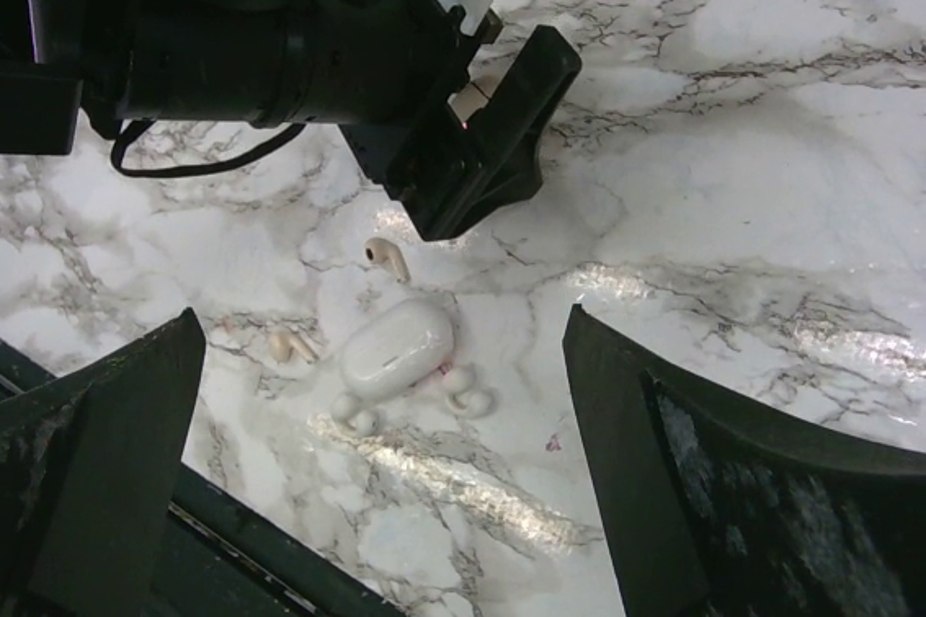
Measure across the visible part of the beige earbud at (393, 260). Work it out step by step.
Physical span ≈ 2.9 cm
Opposite edges: (368, 242), (409, 272)
Span in pixels = sqrt((409 - 368)^2 + (272 - 242)^2) = 51 px
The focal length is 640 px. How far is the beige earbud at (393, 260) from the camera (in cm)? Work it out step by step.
Distance from the camera = focal length * physical span / span in pixels = 640 * 2.9 / 51 = 36.4 cm
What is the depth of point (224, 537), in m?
0.385
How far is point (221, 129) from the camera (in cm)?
45.8
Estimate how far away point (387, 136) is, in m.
0.261
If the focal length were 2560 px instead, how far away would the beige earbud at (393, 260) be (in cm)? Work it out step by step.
Distance from the camera = focal length * physical span / span in pixels = 2560 * 2.9 / 51 = 145.6 cm
